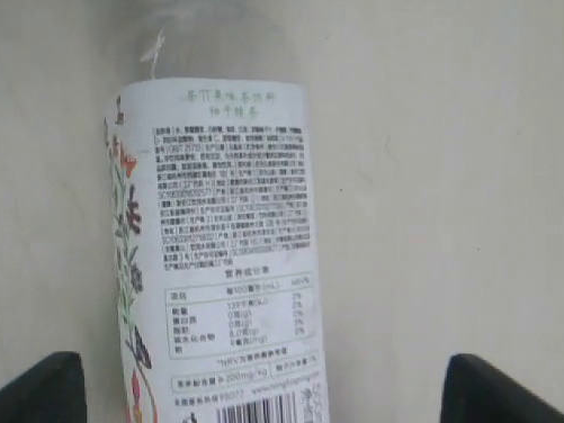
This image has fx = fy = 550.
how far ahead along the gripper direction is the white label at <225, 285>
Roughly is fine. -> 4 centimeters
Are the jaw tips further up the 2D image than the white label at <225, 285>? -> no
